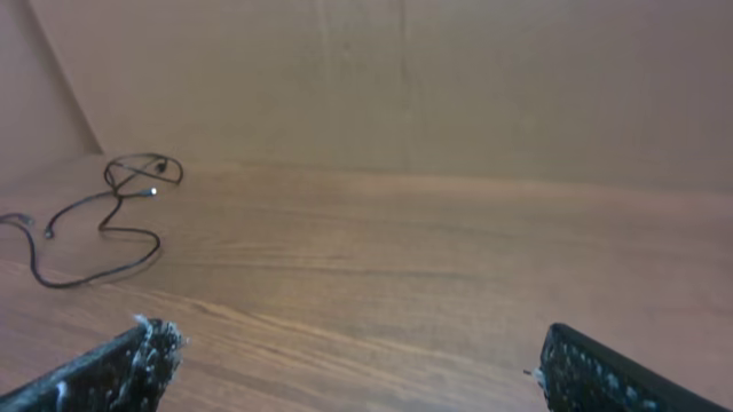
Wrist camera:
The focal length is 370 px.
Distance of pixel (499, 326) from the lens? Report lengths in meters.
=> 0.390 m.
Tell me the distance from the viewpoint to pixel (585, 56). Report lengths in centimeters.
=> 52.3 cm.
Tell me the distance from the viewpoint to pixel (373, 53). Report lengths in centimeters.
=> 61.4 cm.
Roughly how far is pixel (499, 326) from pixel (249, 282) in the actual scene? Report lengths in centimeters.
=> 31.3 cm.
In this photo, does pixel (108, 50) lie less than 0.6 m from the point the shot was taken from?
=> No.
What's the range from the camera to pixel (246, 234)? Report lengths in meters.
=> 0.585 m.
